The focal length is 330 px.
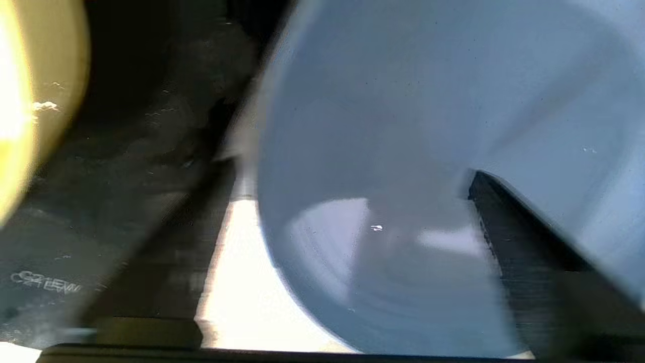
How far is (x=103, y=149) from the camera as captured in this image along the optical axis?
123mm

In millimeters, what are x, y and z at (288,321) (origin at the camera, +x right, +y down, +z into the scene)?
(-20, 74, 178)

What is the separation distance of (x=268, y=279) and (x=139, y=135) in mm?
88

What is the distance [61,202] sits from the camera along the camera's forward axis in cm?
13.0

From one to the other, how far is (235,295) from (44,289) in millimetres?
84

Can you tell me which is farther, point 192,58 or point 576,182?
point 576,182

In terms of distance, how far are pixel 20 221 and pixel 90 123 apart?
0.055m

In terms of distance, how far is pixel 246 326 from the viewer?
0.573 feet

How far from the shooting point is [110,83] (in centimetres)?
11.2

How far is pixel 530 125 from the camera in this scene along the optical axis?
0.148 meters

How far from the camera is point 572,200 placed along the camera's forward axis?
6.39 inches

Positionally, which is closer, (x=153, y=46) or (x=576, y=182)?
(x=153, y=46)

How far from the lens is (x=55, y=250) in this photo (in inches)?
5.41

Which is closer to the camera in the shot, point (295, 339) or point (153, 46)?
point (153, 46)

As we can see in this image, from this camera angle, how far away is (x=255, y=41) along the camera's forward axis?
0.117m

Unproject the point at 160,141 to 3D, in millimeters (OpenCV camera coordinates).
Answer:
(-64, -17, 126)
